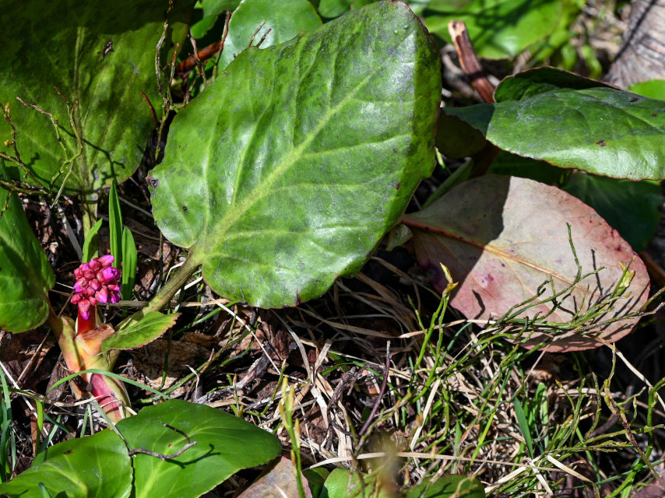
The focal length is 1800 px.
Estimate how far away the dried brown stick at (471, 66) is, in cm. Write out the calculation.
Endpoints: (451, 20), (489, 102)
True size: about 6.5 cm
Apparent size = sqrt((489 - 451)^2 + (102 - 20)^2) = 90 px
Distance from the camera = focal length * true size / apparent size = 1800 * 6.5 / 90 = 130.0 cm
